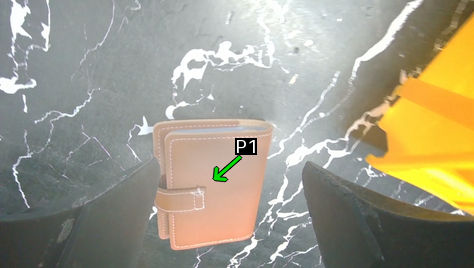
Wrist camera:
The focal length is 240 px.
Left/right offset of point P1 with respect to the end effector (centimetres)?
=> Left by 0.9 cm.
